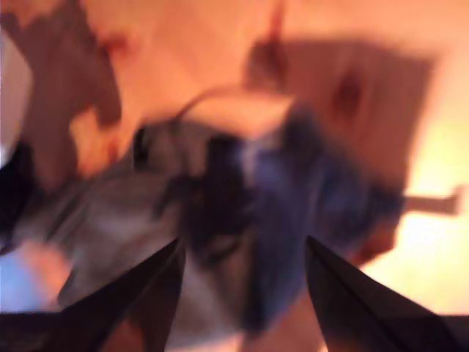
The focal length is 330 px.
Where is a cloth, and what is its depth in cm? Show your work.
Location: (245, 202)
Endpoints: (145, 129), (280, 314)
Span in pixels = √((280 − 145)² + (314 − 129)²) = 229 px
Real span ≈ 17.3 cm
Depth = focal length × real span / span in pixels = 330 × 17.3 / 229 = 24.9 cm
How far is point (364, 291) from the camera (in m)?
0.089
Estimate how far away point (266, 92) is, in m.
0.231
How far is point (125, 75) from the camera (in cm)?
27.2
